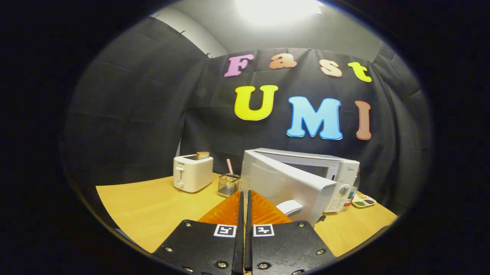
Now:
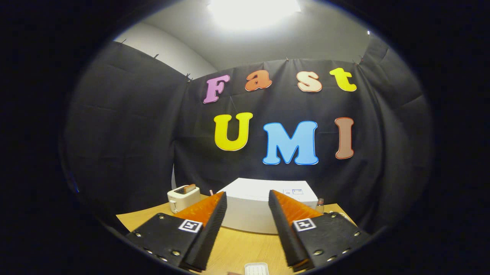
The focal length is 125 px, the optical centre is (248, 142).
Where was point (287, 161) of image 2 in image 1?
[312, 134]
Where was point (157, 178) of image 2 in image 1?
[161, 149]
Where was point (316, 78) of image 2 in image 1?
[336, 66]
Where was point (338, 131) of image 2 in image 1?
[358, 112]
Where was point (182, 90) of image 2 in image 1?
[201, 65]
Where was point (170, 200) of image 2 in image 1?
[177, 168]
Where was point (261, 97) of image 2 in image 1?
[286, 75]
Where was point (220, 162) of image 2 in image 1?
[236, 132]
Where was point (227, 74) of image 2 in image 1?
[251, 54]
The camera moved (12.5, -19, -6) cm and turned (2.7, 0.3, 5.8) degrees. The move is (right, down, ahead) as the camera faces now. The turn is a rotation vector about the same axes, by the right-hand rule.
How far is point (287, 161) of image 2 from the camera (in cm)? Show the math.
Same point in image 1: (312, 134)
Lens distortion: too large to triangulate
Estimated depth ~ 72.1 cm
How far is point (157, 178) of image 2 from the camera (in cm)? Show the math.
Same point in image 1: (161, 149)
Lens distortion: too large to triangulate
Estimated depth ~ 86.4 cm
